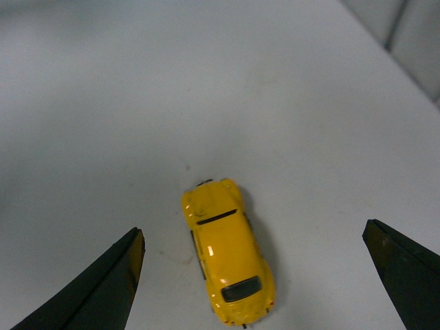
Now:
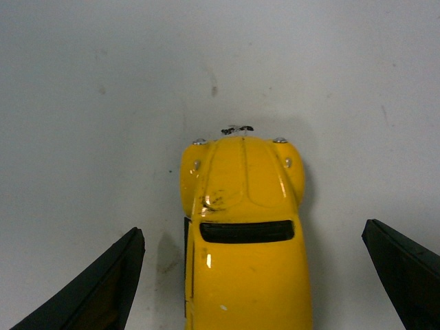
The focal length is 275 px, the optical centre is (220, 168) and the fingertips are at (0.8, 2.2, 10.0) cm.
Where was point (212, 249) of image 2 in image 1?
[203, 226]
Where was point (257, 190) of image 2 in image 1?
[217, 201]
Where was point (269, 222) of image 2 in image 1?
[226, 212]
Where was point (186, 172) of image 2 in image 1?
[184, 207]
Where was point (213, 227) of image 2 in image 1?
[202, 221]
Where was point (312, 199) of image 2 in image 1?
[252, 203]
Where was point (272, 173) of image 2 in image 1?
[222, 193]
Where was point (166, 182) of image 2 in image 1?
[175, 219]
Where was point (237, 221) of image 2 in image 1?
[212, 216]
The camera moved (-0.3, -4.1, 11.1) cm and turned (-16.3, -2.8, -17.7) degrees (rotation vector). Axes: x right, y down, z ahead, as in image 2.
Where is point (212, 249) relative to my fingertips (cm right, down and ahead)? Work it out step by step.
Match in image 1: (203, 226)
Lens distortion: small
With the camera's turn undone = (203, 226) rotated by (16.3, 2.8, 17.7) degrees = (212, 142)
Disparity in y = 142 - 249 = -107 px
Pixels from centre = 142 - 168 = -26 px
Depth = (focal length * move down - pixels from centre * move ahead) / disparity = (275 * (-4.1) - (-26) * 11.1) / (-107) = (-1127.5 - (-288.6)) / (-107) = -838.9 / (-107) = 7.8 cm
Right of the camera = (x - centre x) * depth / focal length = (212 - 220) * 7.8 / 275 = -0.2 cm
Down from the camera = (y - centre y) * depth / focal length = (249 - 168) * 7.8 / 275 = 2.3 cm
From the fingertips = (right, down, depth) - fingertips = (-0.2, 2.3, 7.8) - (0.8, 2.2, 10.0) = (-1.0, 0.1, -2.2) cm
Would closing now pinch that exact spot? yes
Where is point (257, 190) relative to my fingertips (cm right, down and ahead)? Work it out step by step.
Match in image 1: (217, 201)
Lens distortion: small
With the camera's turn undone = (217, 201) rotated by (16.3, 2.8, 17.7) degrees = (233, 123)
Disparity in y = 123 - 190 = -67 px
Pixels from centre = 123 - 168 = -45 px
Depth = (focal length * move down - pixels from centre * move ahead) / disparity = (275 * (-4.1) - (-45) * 11.1) / (-67) = (-1127.5 - (-499.5)) / (-67) = -628 / (-67) = 9.4 cm
Right of the camera = (x - centre x) * depth / focal length = (257 - 220) * 9.4 / 275 = 1.3 cm
Down from the camera = (y - centre y) * depth / focal length = (190 - 168) * 9.4 / 275 = 0.8 cm
From the fingertips = (right, down, depth) - fingertips = (1.3, 0.8, 9.4) - (0.8, 2.2, 10.0) = (0.5, -1.4, -0.6) cm
Would closing now pinch that exact spot? maybe
